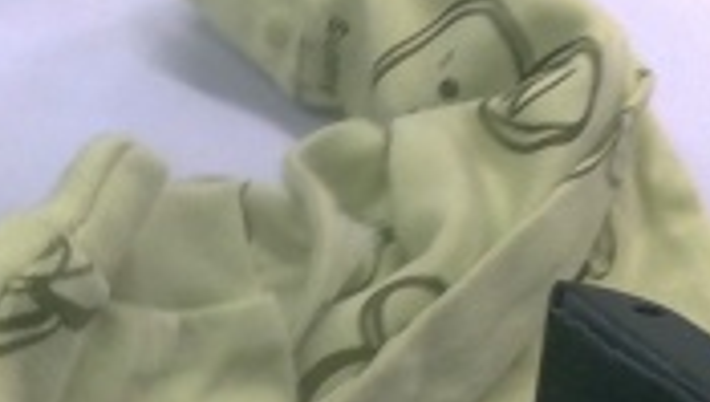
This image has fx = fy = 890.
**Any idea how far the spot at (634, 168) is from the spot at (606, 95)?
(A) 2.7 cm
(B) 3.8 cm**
A

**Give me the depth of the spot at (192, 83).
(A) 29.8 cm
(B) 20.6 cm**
A

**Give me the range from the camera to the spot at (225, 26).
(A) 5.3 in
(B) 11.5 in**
B

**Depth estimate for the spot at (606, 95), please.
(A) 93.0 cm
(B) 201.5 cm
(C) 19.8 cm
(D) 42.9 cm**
C

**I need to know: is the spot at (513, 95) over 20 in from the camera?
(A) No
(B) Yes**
A

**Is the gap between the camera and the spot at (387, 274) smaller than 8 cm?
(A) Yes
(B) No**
B

